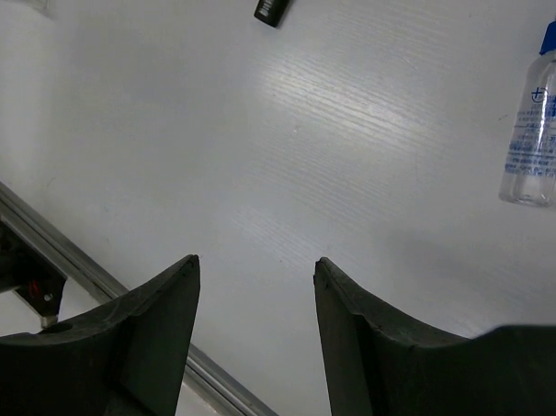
Compute the distance along the gripper's forward axis from the finger tips to the metal rail. Report lengths in inches. Return JSON.

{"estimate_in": 0.9}

State whether the metal rail appears left or right of the gripper. Return JSON.

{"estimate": "left"}

